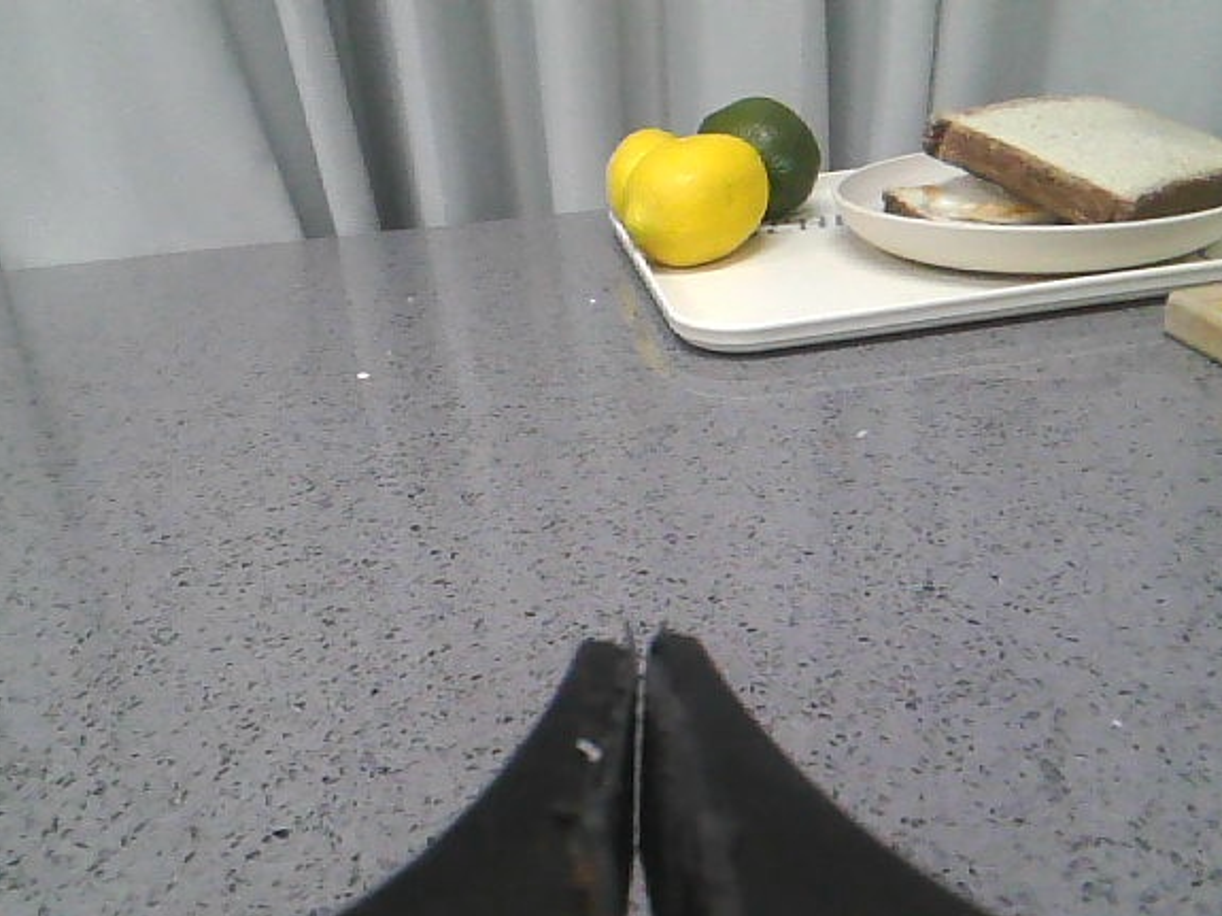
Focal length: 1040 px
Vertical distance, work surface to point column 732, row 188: 4.1 centimeters
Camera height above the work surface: 15.0 centimeters
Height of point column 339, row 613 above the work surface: 0.0 centimeters
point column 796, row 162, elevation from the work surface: 3.7 centimeters
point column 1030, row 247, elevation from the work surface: 2.2 centimeters
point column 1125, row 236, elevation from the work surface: 2.5 centimeters
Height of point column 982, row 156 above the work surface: 5.1 centimeters
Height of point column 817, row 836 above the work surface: 9.2 centimeters
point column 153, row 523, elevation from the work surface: 0.0 centimeters
